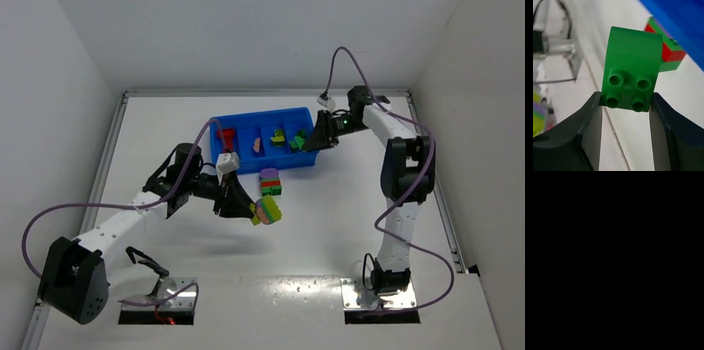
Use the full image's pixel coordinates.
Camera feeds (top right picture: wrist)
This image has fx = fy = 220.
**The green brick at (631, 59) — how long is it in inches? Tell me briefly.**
Maybe 1.9 inches.

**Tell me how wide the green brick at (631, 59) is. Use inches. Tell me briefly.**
Looks like 1.2 inches.

